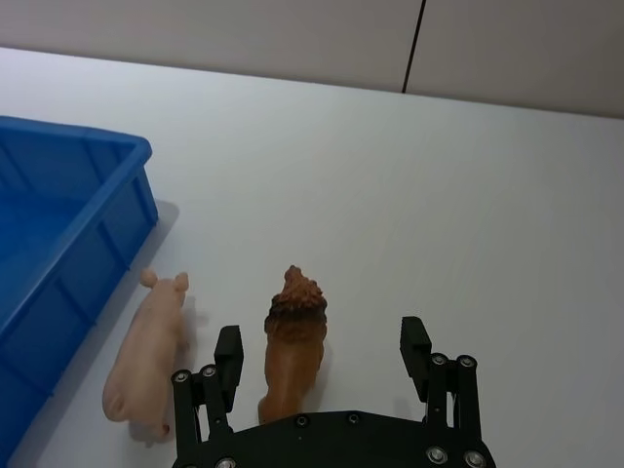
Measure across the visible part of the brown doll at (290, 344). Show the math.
True span ≈ 2.9 cm
Edges: (267, 343), (323, 347)
Span in pixels = √((323 - 267)² + (347 - 343)²) = 56 px
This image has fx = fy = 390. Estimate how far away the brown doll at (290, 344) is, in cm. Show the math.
Depth = focal length · true span / span in pixels = 390 · 2.9 / 56 = 20.2 cm
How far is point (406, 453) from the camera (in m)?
0.101
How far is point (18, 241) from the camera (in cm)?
29.8
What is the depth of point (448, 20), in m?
0.426
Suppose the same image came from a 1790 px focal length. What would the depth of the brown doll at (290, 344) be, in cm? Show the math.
Depth = focal length · true span / span in pixels = 1790 · 2.9 / 56 = 92.7 cm
